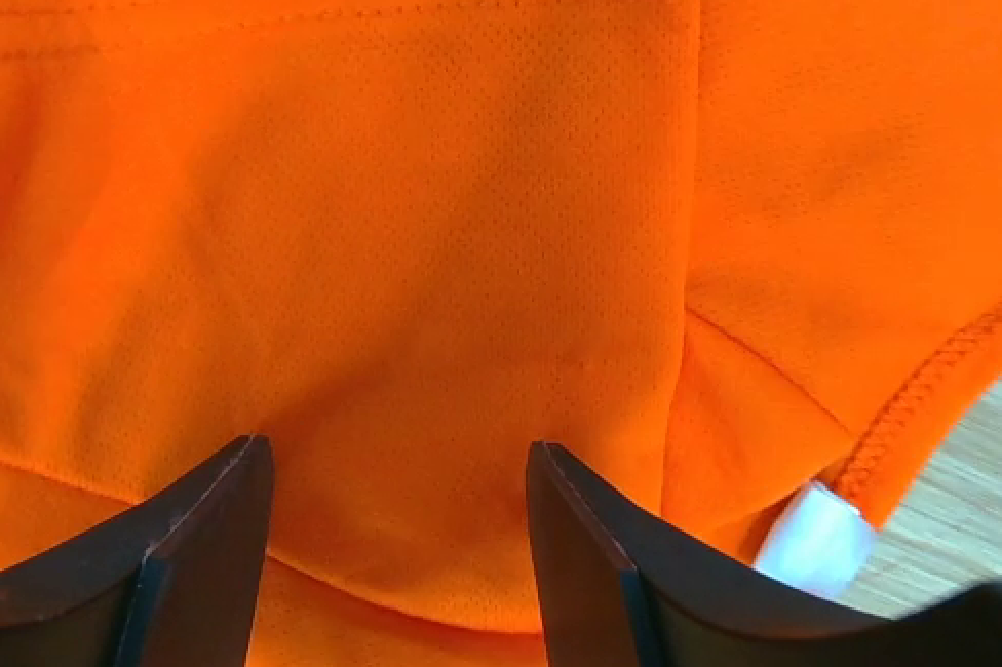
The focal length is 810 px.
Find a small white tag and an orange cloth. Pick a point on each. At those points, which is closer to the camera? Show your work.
Small white tag: pixel (814, 553), depth ~ 17.1 cm
Orange cloth: pixel (660, 169), depth ~ 14.2 cm
Depths: 14.2 < 17.1
Answer: orange cloth
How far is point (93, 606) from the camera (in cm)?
7.0
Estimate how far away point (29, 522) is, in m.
0.143
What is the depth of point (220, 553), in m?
0.110
